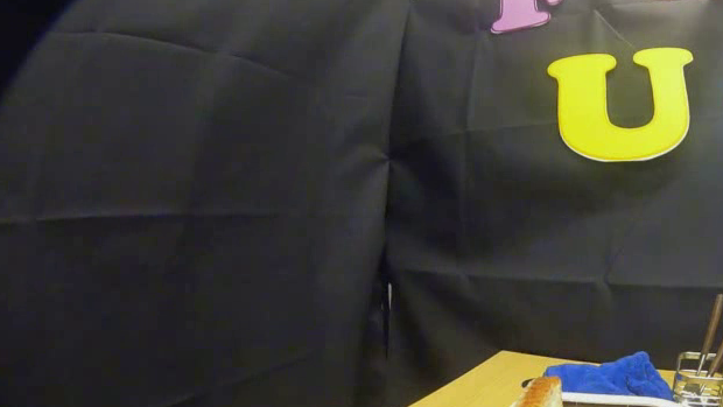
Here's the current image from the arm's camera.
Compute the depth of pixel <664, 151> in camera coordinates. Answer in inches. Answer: 21.9
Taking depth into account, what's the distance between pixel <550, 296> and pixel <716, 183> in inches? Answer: 16.9
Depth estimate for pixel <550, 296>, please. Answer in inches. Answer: 26.5
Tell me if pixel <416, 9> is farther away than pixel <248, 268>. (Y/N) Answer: Y
